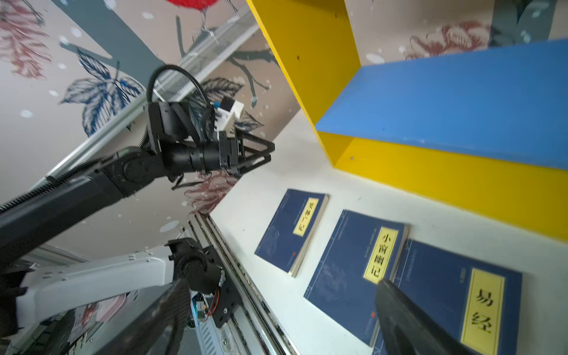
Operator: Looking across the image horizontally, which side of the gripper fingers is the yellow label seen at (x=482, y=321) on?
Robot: right
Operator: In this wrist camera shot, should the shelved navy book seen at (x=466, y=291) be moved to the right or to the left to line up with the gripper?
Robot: left
